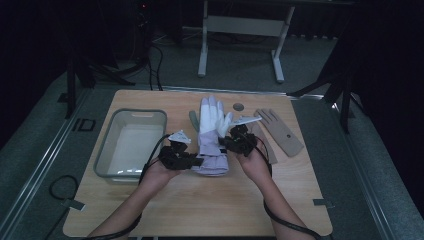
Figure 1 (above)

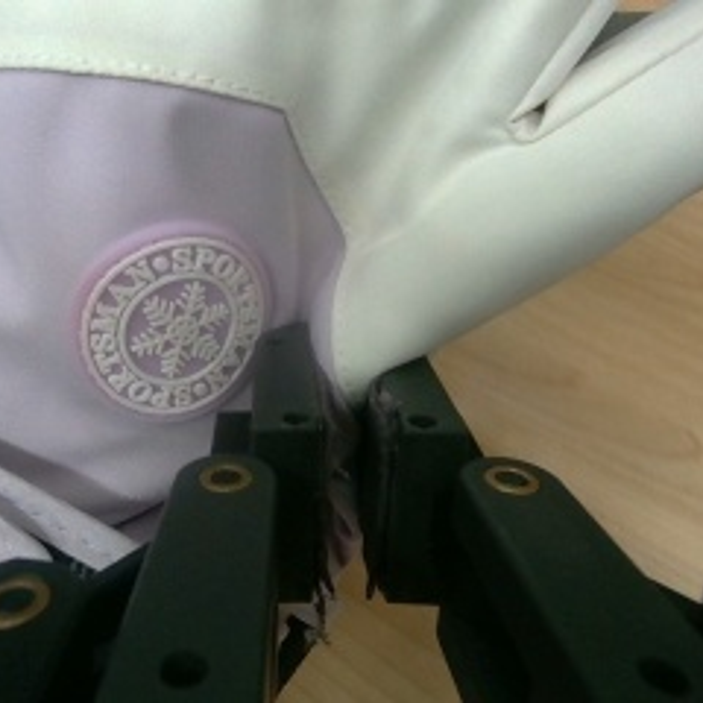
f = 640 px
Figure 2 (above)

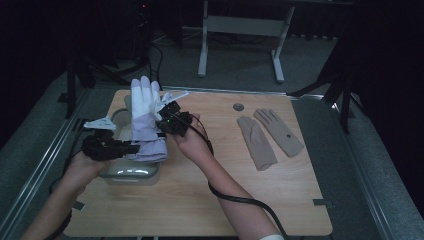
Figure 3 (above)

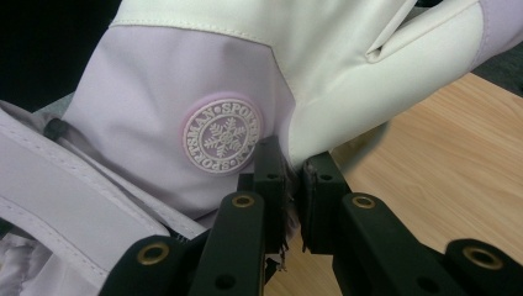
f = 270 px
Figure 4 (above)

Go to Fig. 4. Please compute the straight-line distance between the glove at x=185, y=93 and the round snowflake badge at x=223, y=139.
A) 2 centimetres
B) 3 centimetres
A
